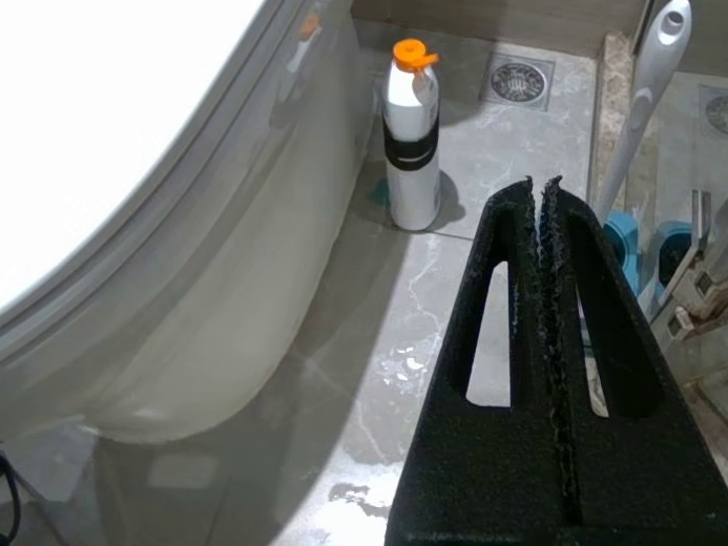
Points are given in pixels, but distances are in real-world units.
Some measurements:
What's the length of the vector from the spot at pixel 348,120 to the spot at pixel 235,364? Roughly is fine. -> 34 centimeters
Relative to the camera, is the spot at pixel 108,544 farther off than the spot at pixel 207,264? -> yes
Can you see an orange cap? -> yes
